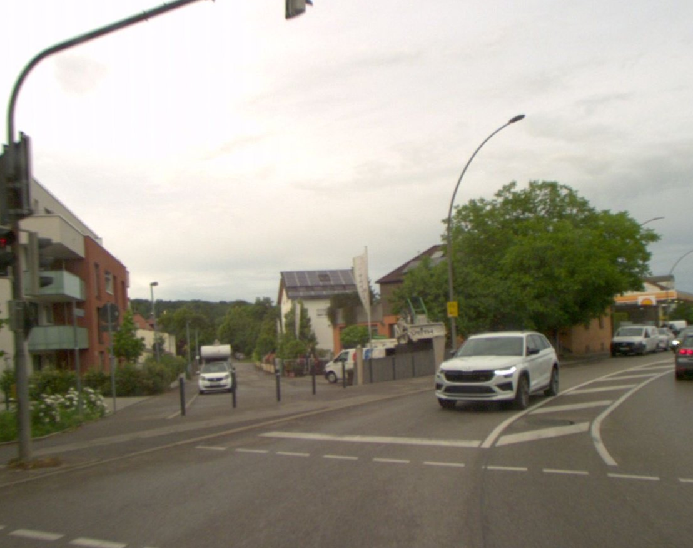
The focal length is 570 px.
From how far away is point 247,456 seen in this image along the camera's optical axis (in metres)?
8.08

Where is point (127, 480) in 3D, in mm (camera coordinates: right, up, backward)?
(-2786, -2604, -6755)

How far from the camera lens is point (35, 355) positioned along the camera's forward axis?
97.5 feet

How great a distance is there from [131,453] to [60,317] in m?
28.7

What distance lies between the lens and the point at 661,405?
42.7ft

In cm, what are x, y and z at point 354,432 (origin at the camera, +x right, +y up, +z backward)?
(14, -297, -1038)

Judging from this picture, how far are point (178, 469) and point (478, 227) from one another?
2810 centimetres

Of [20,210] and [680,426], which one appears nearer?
[20,210]

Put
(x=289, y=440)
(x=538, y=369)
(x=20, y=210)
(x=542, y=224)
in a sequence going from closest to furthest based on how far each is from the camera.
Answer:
(x=20, y=210) → (x=289, y=440) → (x=538, y=369) → (x=542, y=224)

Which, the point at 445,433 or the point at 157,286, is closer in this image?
the point at 445,433

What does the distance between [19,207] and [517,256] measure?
88.2 ft

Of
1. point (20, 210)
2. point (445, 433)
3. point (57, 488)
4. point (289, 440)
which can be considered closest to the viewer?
point (57, 488)

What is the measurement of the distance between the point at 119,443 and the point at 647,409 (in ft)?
35.9

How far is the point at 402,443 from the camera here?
918 cm

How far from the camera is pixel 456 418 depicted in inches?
466

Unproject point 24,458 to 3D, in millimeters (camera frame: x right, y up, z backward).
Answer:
(-4971, -2821, -8163)

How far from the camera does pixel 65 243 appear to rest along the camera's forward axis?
29395 mm

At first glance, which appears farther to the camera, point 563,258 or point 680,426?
point 563,258

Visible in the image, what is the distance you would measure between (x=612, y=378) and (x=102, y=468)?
56.8 ft

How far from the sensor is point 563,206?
116 feet

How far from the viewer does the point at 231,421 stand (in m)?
11.6

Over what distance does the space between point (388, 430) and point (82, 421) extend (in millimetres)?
6576

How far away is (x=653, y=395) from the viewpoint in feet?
48.5
